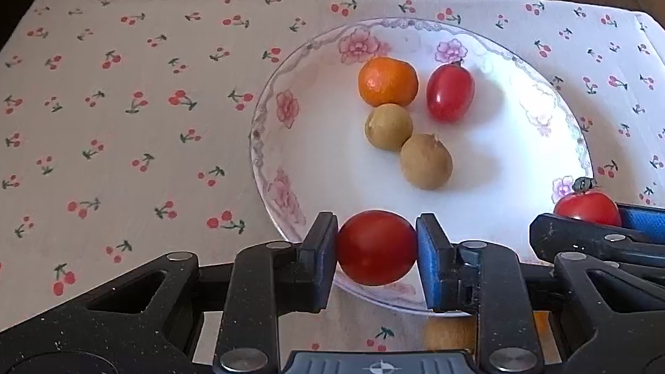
Question: Would the round red tomato near (377, 248) need a longer hook than the oblong tomato near (450, 93) to pull it in to the camera?
Answer: no

Question: From the middle of the image, which direction, left or right, should a sideways sweep go so that it reaches the border having never met the cherry-print cloth near (96, 98)?
Answer: right

Question: If the camera pans steadily, which direction, left or right, keeps the cherry-print cloth near (96, 98) in view the longest?
Answer: left

Question: If you stood behind the camera looking the way it points, which hand would be on the side of the oblong tomato near (450, 93): left or right?
Answer: right

